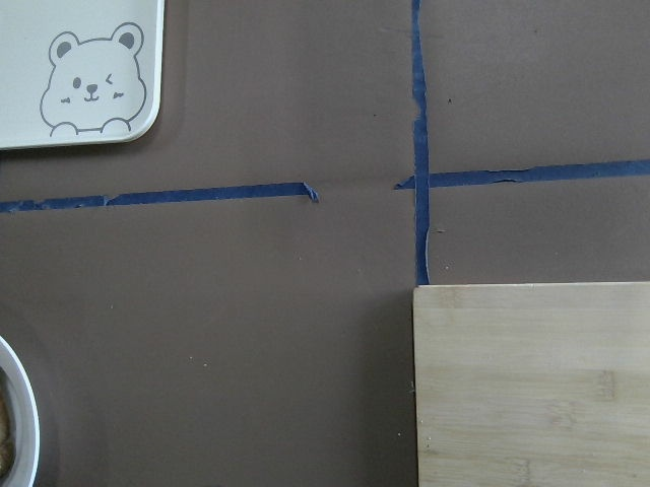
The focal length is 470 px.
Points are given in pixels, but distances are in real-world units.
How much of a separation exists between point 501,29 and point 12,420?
0.494m

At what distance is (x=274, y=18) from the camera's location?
0.377 meters

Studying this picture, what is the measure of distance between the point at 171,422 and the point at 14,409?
0.451ft

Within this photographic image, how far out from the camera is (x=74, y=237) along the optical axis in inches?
16.08

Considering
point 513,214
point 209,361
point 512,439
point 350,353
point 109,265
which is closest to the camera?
point 512,439

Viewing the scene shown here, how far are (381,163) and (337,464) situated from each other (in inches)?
8.72

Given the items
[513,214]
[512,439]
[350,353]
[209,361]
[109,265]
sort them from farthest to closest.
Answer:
[109,265] → [209,361] → [350,353] → [513,214] → [512,439]

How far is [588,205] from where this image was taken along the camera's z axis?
31.0 centimetres

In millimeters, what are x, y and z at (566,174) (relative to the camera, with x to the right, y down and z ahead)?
(162, -46, 315)

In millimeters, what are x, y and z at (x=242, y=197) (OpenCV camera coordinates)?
(-66, -35, 372)

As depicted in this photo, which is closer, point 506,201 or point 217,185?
point 506,201

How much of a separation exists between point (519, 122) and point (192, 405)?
0.324m

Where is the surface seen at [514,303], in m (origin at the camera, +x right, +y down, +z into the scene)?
(0.122, 0.040, 0.302)

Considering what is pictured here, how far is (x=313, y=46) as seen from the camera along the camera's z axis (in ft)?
1.202

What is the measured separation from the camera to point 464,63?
0.337 m

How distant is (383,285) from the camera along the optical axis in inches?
13.38

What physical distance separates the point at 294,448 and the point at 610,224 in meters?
0.270

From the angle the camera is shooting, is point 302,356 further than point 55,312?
No

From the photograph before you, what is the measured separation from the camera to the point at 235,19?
1.265 ft

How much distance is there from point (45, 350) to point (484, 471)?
0.366 meters

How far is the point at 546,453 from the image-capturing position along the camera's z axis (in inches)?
11.44

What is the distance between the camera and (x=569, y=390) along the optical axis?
290mm

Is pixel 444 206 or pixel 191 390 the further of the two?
pixel 191 390
